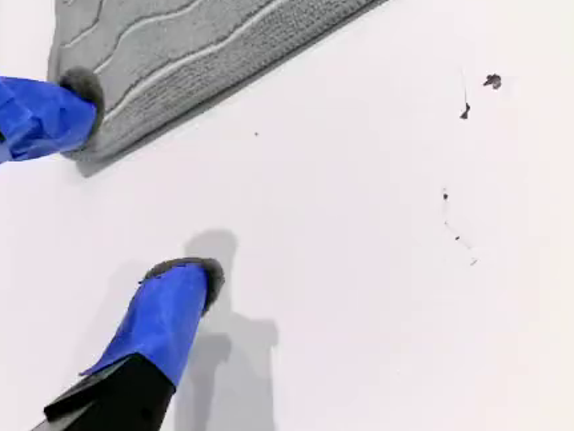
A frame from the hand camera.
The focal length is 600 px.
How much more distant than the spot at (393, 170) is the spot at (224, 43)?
0.045 metres.
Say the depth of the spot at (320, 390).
0.133 metres.
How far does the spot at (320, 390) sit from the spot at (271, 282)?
0.029 metres.
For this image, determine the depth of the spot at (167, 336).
0.110 metres.
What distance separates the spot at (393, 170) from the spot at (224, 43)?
0.076 metres.
